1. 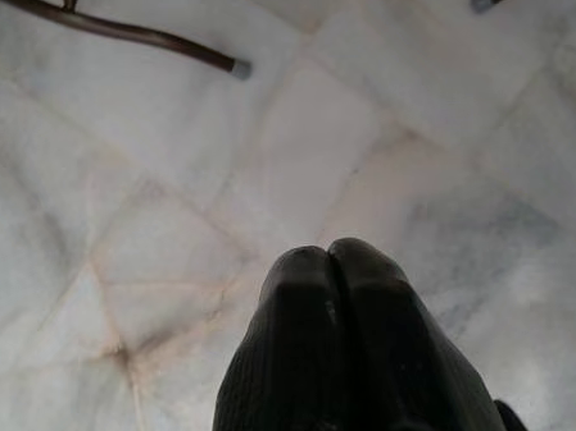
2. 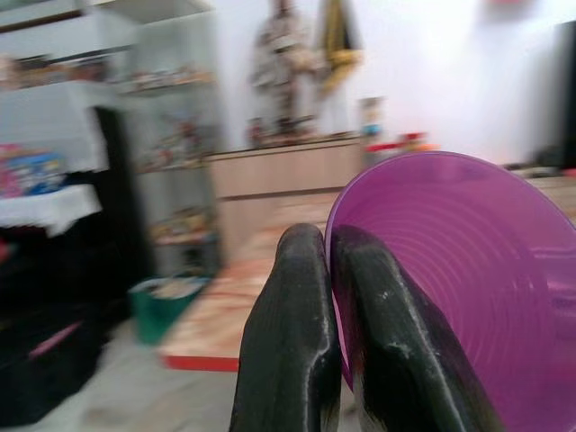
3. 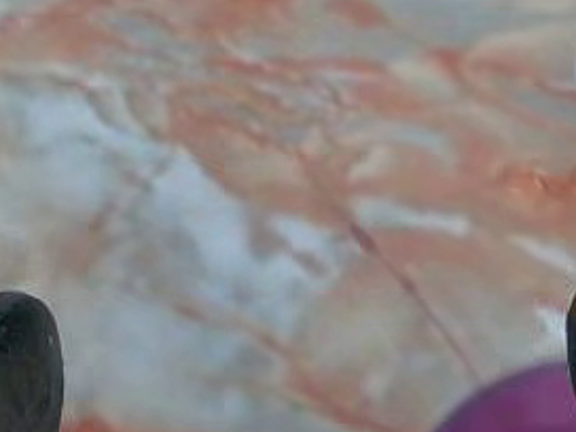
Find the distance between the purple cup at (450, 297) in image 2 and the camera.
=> 14.4 centimeters
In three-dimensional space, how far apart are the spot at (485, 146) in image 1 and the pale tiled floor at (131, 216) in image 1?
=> 48.5 centimeters
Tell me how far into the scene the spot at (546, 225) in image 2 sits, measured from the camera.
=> 12.0 centimeters
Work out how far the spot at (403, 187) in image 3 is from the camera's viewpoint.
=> 28.2 centimeters
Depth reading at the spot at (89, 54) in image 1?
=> 80.3 centimeters
